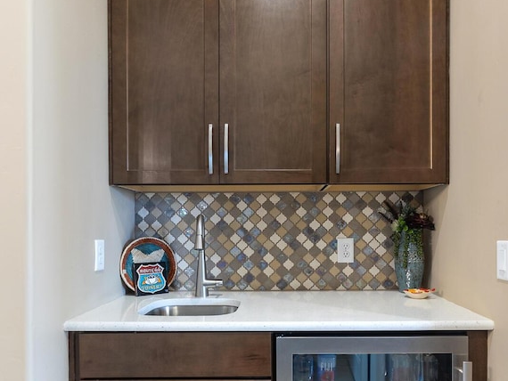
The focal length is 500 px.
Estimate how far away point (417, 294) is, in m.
2.135
